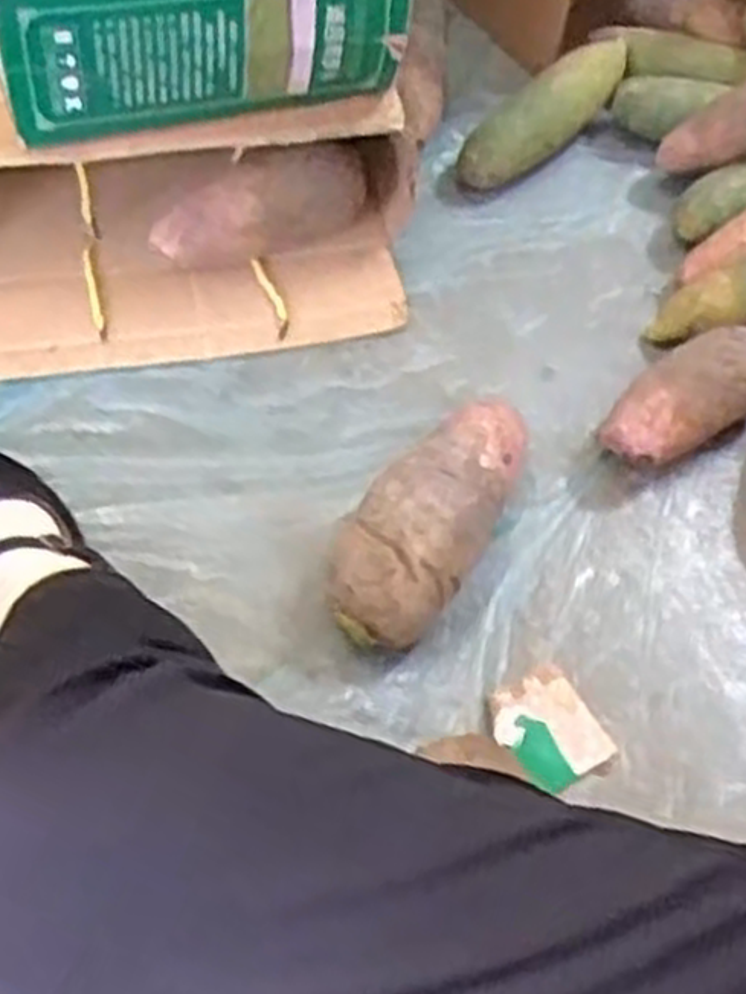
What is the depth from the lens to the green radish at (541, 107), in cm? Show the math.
Edge pixels: (455, 184), (627, 51)
True size across the view ≈ 18.8 cm
Size in the image = sqrt((627 - 455)^2 + (184 - 51)^2) = 217 px
Focal length ≈ 1190 px
Distance = focal length * true size / size in the image = 1190 * 18.8 / 217 = 103.1 cm
